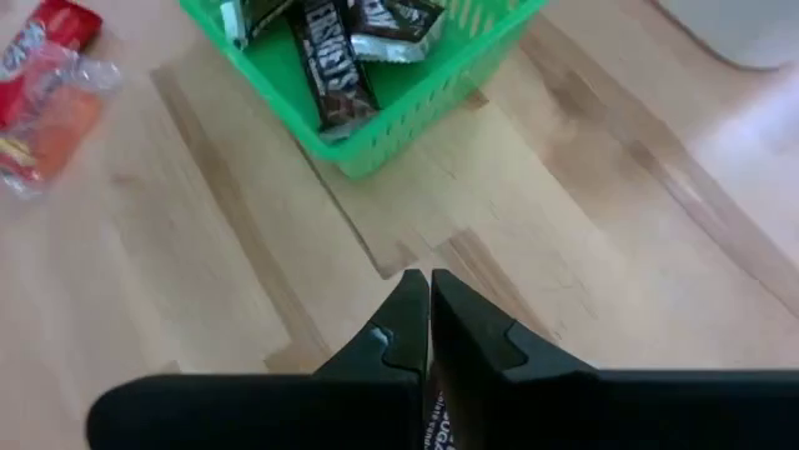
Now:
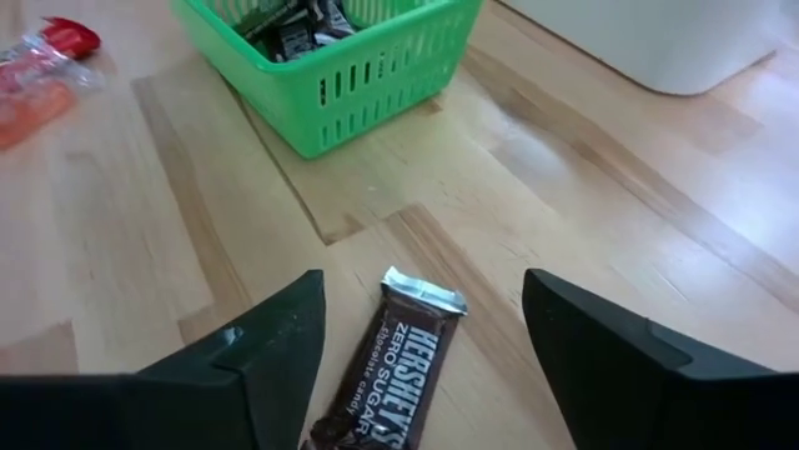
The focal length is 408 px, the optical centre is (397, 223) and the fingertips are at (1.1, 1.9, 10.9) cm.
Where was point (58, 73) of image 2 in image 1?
[73, 79]
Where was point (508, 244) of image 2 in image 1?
[555, 272]
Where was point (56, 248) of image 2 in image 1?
[138, 287]
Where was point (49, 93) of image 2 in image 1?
[75, 107]
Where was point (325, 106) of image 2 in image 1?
[375, 146]
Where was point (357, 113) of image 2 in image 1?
[404, 135]
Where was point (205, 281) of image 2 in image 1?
[281, 324]
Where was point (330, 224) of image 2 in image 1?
[384, 255]
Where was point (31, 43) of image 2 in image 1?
[34, 41]
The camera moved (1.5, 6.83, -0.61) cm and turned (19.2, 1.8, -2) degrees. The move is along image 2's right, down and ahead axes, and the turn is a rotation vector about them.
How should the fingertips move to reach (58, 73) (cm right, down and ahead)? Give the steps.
Same point in image 1: (73, 79)
Lens distortion: small
Corrected for the turn = (73, 79) rotated by (-19.2, -1.8, 2) degrees = (76, 209)
Shift in y = 209 − 73 = 136 px
Pixels from centre = 209 − 223 = -14 px
Depth = (focal length × move down − pixels from centre × move ahead) / shift = (408 × 6.83 − (-14) × (-0.61)) / 136 = (2786.64 − 8.54) / 136 = 2778.1 / 136 = 20.4 cm
Right of the camera ≈ -17.2 cm
Down from the camera ≈ -7.6 cm
From the fingertips = (right, down, depth) − fingertips = (-17.2, -7.6, 20.4) − (1.1, 1.9, 10.9) = (-18.3, -9.5, 9.5) cm
Between the fingers? no
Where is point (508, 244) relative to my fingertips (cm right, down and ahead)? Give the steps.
Same point in image 1: (555, 272)
Lens distortion: small
Corrected for the turn = (555, 272) rotated by (-19.2, -1.8, 2) degrees = (552, 427)
Shift in y = 427 − 244 = 183 px
Pixels from centre = 427 − 223 = 204 px
Depth = (focal length × move down − pixels from centre × move ahead) / shift = (408 × 6.83 − 204 × (-0.61)) / 183 = (2786.64 − (-124.44)) / 183 = 2911.08 / 183 = 15.9 cm
Right of the camera = (x − centre x) × depth / focal length = (508 − 397) × 15.9 / 408 = 4.3 cm
Down from the camera = (y − centre y) × depth / focal length = (244 − 223) × 15.9 / 408 = 0.8 cm
From the fingertips = (right, down, depth) − fingertips = (4.3, 0.8, 15.9) − (1.1, 1.9, 10.9) = (3.2, -1.1, 5.0) cm
Between the fingers? no
